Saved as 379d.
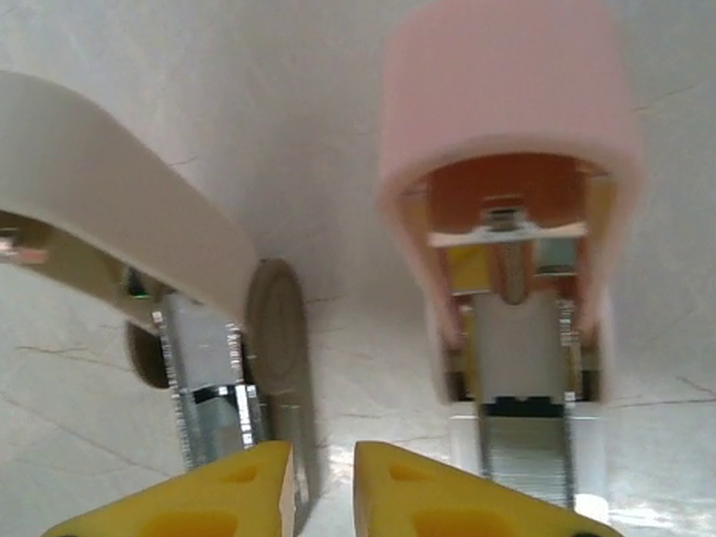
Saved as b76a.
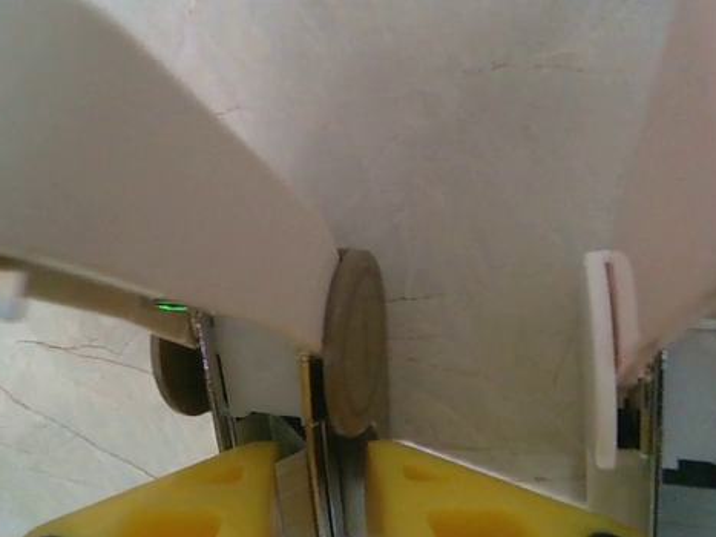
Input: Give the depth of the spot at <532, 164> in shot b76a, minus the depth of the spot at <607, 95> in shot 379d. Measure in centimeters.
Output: 4.0 centimetres
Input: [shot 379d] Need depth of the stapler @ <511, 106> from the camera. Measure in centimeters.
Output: Approx. 4.5 centimetres
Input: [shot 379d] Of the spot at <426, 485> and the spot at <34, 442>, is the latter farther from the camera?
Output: Yes
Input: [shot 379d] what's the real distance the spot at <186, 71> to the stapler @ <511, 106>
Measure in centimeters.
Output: Approx. 9.6 centimetres
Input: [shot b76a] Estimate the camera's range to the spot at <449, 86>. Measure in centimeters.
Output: Approx. 8.5 centimetres
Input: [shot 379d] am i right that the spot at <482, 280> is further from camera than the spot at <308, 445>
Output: No
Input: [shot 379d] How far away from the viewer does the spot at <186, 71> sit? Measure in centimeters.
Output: Approx. 12.3 centimetres
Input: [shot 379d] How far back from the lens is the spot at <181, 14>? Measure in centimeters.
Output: Approx. 12.0 centimetres
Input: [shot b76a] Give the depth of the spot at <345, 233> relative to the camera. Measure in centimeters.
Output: Approx. 9.5 centimetres
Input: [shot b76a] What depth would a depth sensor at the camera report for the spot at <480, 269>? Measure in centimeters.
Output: Approx. 9.1 centimetres
